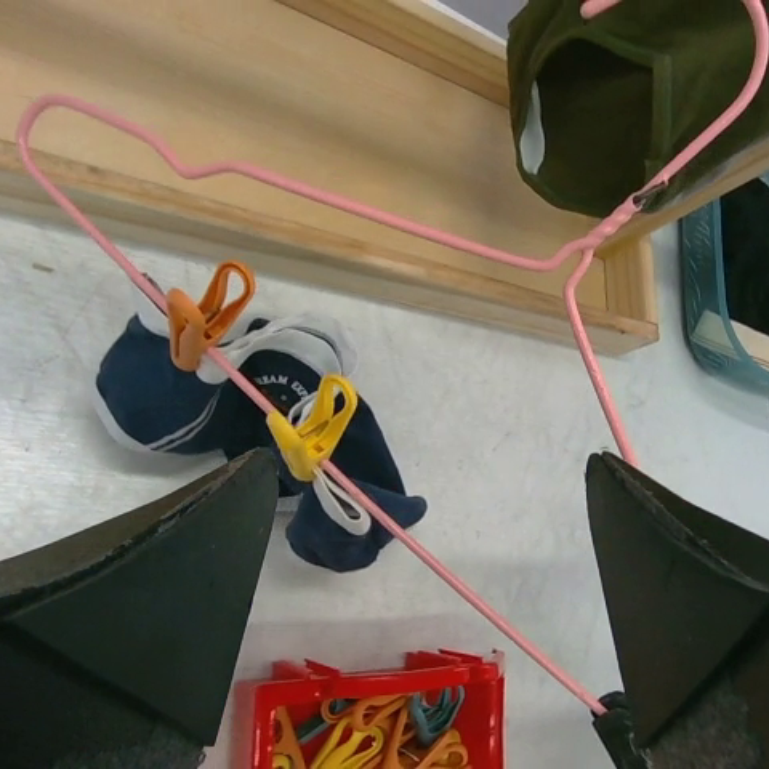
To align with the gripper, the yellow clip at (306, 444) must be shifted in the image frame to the right.
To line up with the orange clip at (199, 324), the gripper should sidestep left.
